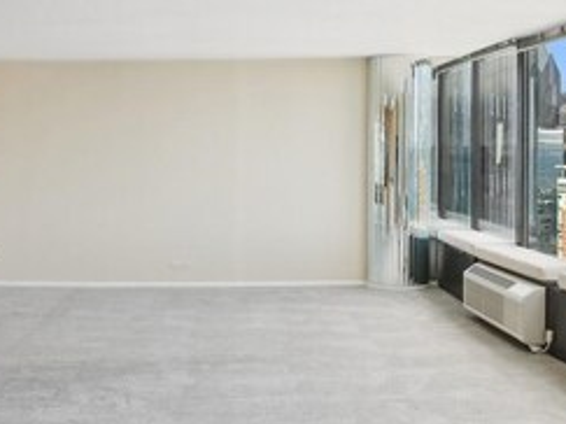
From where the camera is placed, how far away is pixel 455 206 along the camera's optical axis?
9.39 metres

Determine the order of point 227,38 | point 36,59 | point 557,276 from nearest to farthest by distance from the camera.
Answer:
point 557,276 < point 227,38 < point 36,59

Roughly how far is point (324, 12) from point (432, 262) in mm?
3917

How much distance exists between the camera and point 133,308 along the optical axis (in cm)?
758

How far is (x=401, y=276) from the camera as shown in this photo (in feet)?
28.8

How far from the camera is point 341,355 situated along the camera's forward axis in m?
5.82

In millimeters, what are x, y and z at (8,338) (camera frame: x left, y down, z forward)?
(2272, 1047, 6188)

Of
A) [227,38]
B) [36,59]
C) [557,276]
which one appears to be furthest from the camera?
[36,59]

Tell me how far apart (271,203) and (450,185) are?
2.21 metres

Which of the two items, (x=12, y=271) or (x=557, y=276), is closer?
(x=557, y=276)

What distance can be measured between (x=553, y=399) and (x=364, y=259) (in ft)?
14.7

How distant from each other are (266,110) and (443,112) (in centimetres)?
219

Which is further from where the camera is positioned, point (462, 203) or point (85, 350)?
point (462, 203)

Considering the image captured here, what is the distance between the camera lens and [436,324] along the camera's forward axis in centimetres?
697

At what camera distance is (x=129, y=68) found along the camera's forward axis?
8956 millimetres

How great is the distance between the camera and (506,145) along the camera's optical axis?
7666 millimetres

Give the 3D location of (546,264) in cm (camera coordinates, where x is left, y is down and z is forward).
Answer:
(-203, 41, 614)

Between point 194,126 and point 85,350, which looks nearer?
point 85,350

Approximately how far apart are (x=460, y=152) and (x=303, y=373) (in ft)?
15.2

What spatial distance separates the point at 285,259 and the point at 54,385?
4.53 m

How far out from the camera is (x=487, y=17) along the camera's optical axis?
634cm

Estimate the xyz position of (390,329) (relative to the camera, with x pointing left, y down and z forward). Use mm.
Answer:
(-913, 1021, 6750)

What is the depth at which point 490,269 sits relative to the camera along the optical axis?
6969mm
